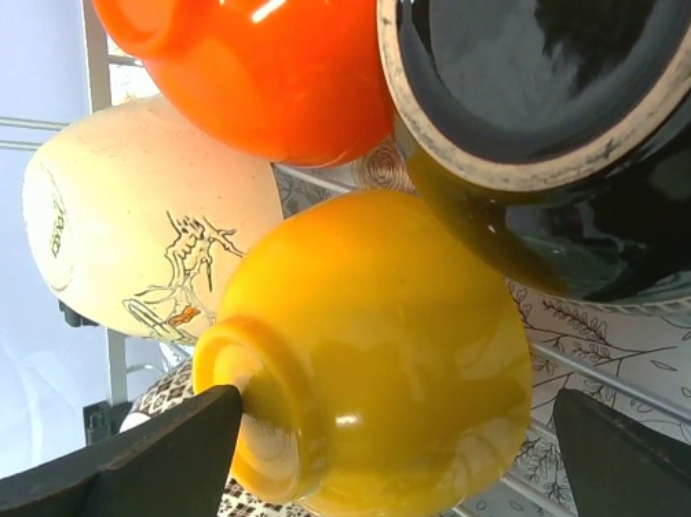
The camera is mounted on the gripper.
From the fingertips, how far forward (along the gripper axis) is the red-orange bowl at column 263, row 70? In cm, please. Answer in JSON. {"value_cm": 5.7}
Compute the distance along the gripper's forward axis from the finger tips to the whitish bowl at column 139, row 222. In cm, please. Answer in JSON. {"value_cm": 6.5}
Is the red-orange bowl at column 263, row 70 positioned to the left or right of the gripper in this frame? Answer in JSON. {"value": "left"}
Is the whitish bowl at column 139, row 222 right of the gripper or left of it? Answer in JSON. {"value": "left"}
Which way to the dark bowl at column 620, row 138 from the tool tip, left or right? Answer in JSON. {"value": "right"}
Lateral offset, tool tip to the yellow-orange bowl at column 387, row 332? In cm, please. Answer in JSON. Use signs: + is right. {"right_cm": -0.2}
